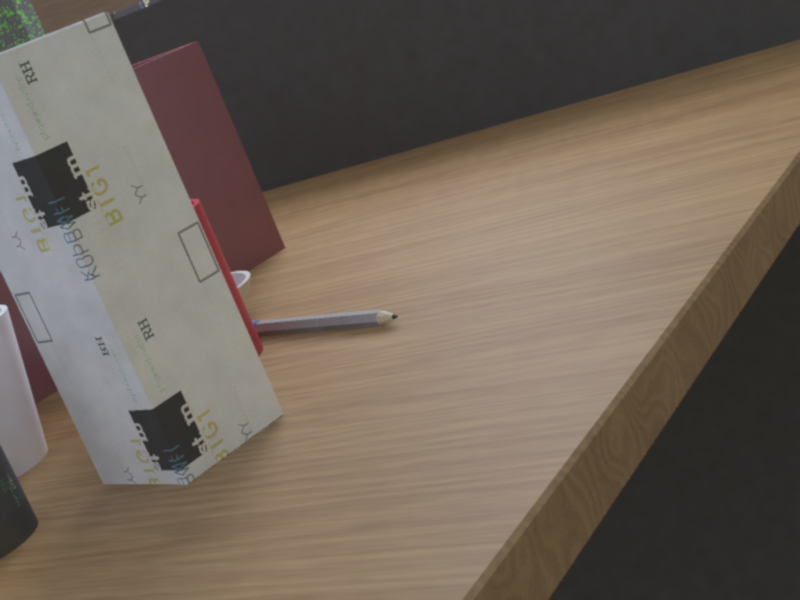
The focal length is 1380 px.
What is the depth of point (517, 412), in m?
0.564
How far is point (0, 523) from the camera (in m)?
0.637
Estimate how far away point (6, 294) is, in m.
0.891
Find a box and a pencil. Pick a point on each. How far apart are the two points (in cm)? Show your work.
Box: at (118, 267), depth ≈ 61.8 cm
Pencil: at (324, 322), depth ≈ 78.8 cm
Gap in the image plane ≈ 8.7 cm
Depth gap = 78.8 - 61.8 = 17.0 cm
Total distance = sqrt(gap in the image plane^2 + depth gap^2) = sqrt(8.7^2 + 17.0^2) = 19.1 cm
